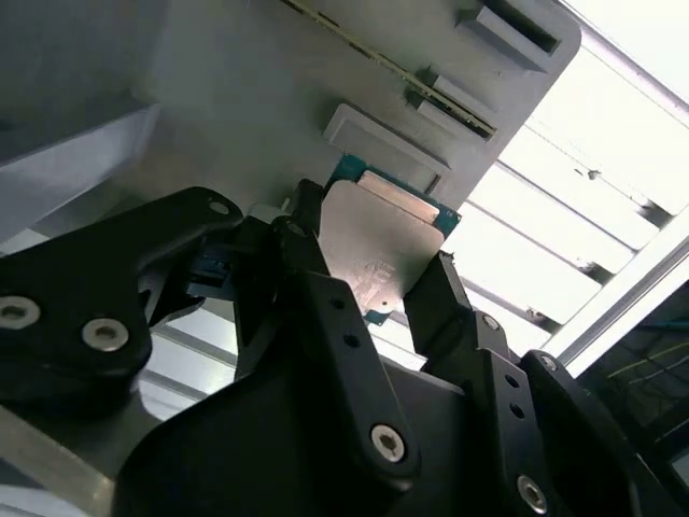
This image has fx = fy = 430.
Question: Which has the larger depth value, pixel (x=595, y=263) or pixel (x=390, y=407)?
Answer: Pixel (x=595, y=263).

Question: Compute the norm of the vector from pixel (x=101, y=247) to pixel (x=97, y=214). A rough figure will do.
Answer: 6 inches.

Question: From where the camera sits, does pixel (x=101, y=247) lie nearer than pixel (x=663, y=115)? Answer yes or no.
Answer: Yes.

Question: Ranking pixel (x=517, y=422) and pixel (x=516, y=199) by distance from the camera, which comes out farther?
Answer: Pixel (x=516, y=199).

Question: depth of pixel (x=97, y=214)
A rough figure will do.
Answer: 8 inches.

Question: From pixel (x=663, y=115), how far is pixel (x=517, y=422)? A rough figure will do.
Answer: 7 inches.

